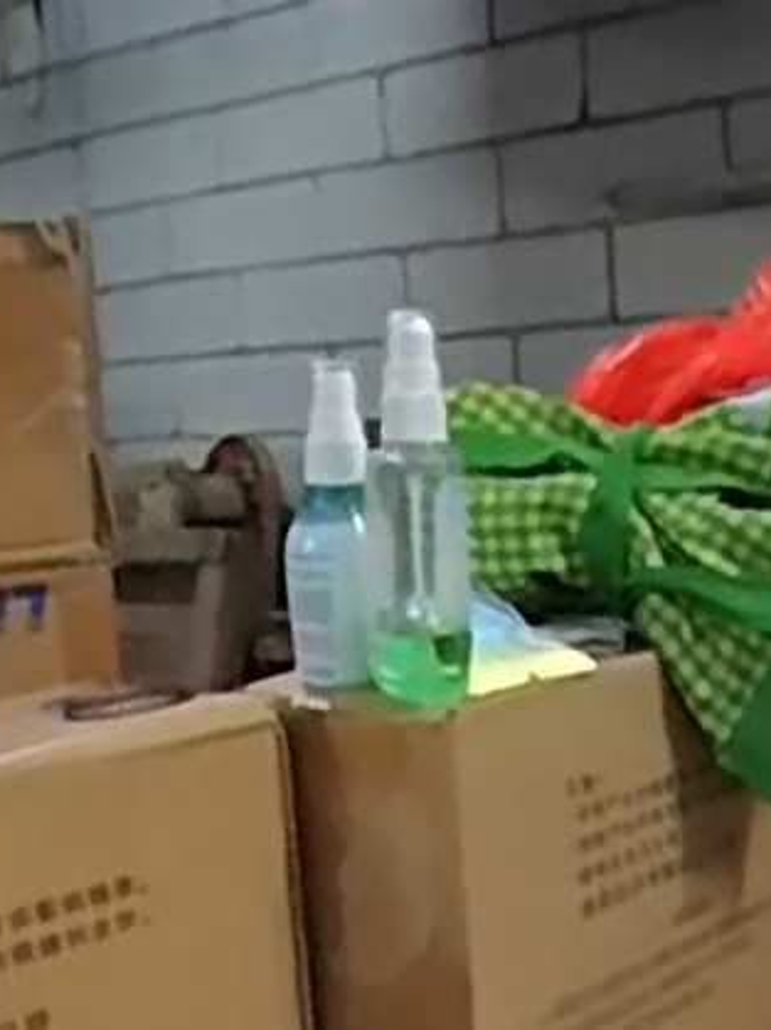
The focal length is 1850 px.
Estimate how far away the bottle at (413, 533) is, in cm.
65.5
